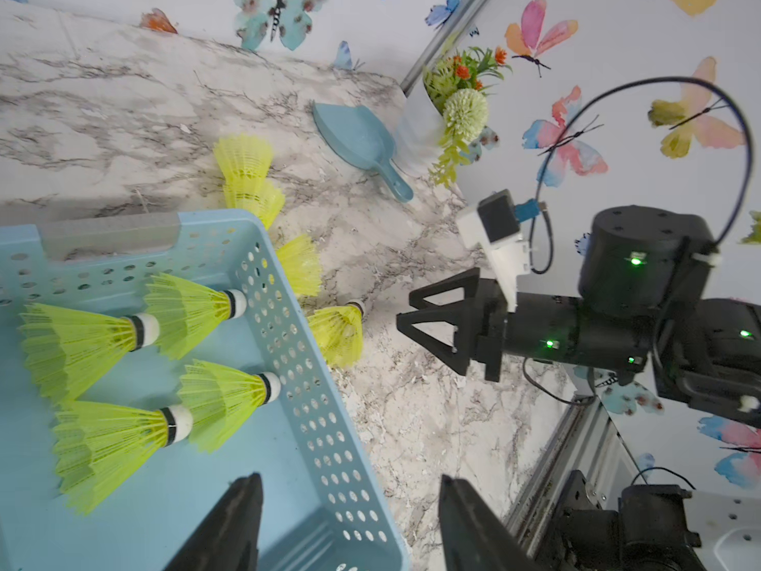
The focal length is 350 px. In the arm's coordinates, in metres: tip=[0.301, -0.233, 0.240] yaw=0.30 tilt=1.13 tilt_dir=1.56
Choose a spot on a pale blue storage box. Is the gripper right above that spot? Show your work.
Pale blue storage box: pixel (6, 542)
Where the gripper would land: (185, 515)
Error right in the picture ~ -0.096 m
Error up in the picture ~ -0.014 m
Picture right, in the arm's axes = (cos(yaw), sin(yaw)) = (cos(0.30), sin(0.30)) = (0.955, 0.296)
Picture up, in the arm's axes = (-sin(yaw), cos(yaw)) = (-0.296, 0.955)
Move = error right * picture right + error up * picture up = -0.096 * (0.955, 0.296) + (-0.014) * (-0.296, 0.955) = (-0.088, -0.042) m
Goal = tip + move = (0.301, -0.233) + (-0.088, -0.042) = (0.213, -0.275) m
Distance to move = sqrt((-0.088)**2 + (-0.042)**2) = 0.098 m
Lined up (within 0.02 m)? 0.098 >= 0.02, so no
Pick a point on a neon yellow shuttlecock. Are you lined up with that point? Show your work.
Neon yellow shuttlecock: pixel (222, 395)
Where the gripper would land: (185, 515)
Error right in the picture ~ 0.003 m
Error up in the picture ~ 0.073 m
Picture right, in the arm's axes = (cos(yaw), sin(yaw)) = (cos(0.30), sin(0.30)) = (0.955, 0.296)
Picture up, in the arm's axes = (-sin(yaw), cos(yaw)) = (-0.296, 0.955)
Move = error right * picture right + error up * picture up = 0.003 * (0.955, 0.296) + 0.073 * (-0.296, 0.955) = (-0.019, 0.071) m
Goal = tip + move = (0.301, -0.233) + (-0.019, 0.071) = (0.282, -0.162) m
Distance to move = sqrt((-0.019)**2 + 0.071**2) = 0.073 m
Lined up (within 0.02 m)? 0.073 >= 0.02, so no
